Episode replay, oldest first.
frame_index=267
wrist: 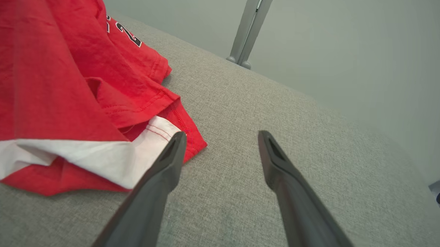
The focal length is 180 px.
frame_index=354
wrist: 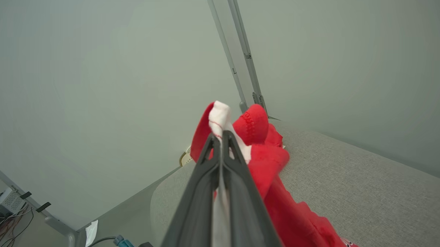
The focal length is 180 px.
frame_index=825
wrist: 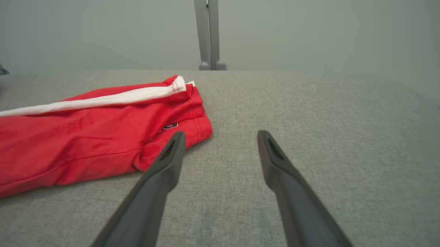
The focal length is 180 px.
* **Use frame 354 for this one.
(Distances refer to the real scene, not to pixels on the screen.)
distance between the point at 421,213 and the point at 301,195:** 16.8 cm
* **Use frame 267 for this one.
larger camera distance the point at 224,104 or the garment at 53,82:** the point at 224,104
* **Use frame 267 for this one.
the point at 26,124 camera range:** 10.3 cm
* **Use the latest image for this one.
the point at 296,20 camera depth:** 55.5 cm
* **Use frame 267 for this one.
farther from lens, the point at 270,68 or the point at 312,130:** the point at 270,68
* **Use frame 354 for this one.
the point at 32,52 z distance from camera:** 54.1 cm
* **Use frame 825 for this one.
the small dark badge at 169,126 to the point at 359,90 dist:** 29.8 cm
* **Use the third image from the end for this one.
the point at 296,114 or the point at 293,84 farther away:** the point at 293,84
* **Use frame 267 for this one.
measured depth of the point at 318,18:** 53.0 cm
